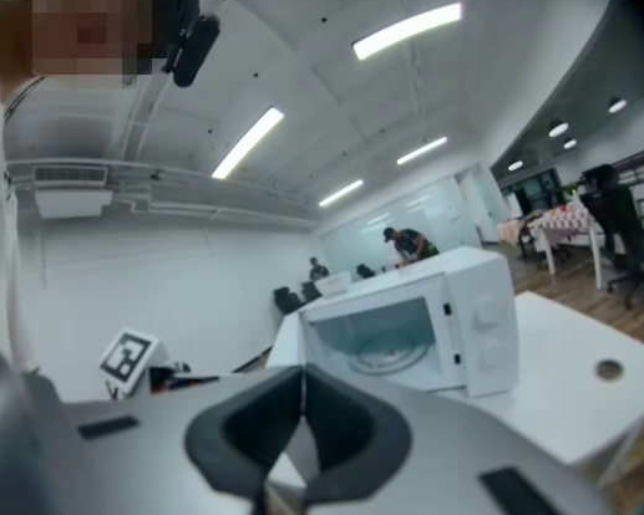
Query: Distance of point x=295, y=103 from the lens in metres?
Result: 2.65 metres
Query: Which one's nearer, point x=209, y=276 or point x=167, y=266?
Result: Point x=167, y=266
Query: Is point x=157, y=255 more remote from the camera than point x=326, y=153?
Result: No
Query: Of point x=236, y=236 and point x=208, y=137, which has the smaller depth?
Result: Point x=208, y=137
Query: Checking: how far is point x=208, y=137 from point x=167, y=266 in metres?
Result: 2.21 metres
